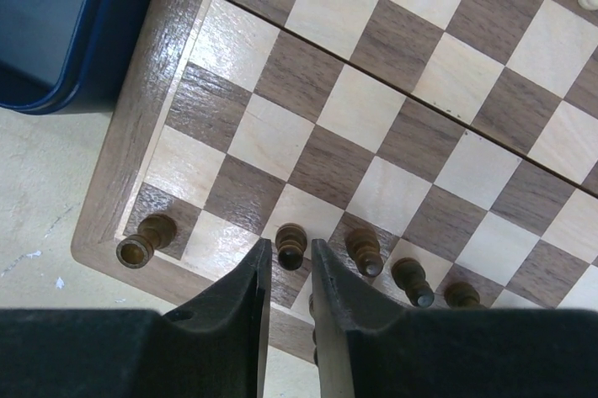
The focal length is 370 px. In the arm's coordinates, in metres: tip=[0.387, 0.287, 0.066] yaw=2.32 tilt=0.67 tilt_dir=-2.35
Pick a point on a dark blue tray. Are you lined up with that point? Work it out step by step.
Dark blue tray: at (36, 54)
Spot straight below the gripper: (292, 235)
Error right in the picture: about -0.127 m
Error up in the picture: about 0.082 m
Picture right, in the arm's axes = (cos(yaw), sin(yaw)) = (cos(2.32), sin(2.32)) = (-0.681, 0.732)
Picture up, in the arm's axes = (-sin(yaw), cos(yaw)) = (-0.732, -0.681)
Move = error right * picture right + error up * picture up = -0.127 * (-0.681, 0.732) + 0.082 * (-0.732, -0.681) = (0.026, -0.149) m
Target = tip + move = (0.387, 0.287) + (0.026, -0.149) = (0.413, 0.138) m
Distance to move = sqrt(0.026^2 + (-0.149)^2) = 0.151 m
Lined up (within 0.02 m)? 0.151 >= 0.02, so no
